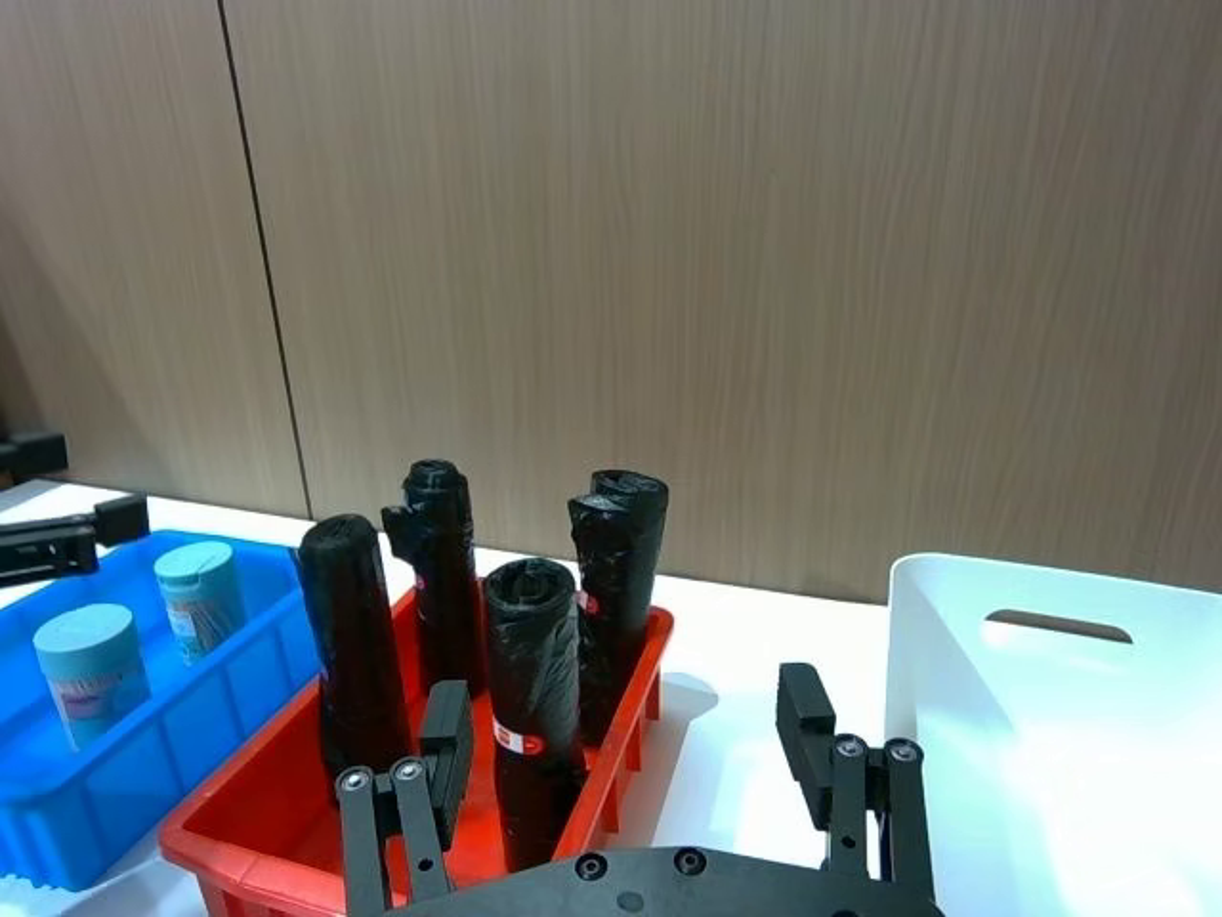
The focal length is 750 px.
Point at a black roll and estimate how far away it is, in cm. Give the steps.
Position in the image: (527, 593)
Edges: (494, 715), (576, 711)
Size in the image = sqrt((576 - 494)^2 + (715 - 711)^2) = 82 px
Physical size ≈ 3.7 cm
Depth = focal length * physical size / size in the image = 750 * 3.7 / 82 = 33.8 cm
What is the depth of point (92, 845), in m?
0.372
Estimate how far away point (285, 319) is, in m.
0.689
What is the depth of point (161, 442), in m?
0.790
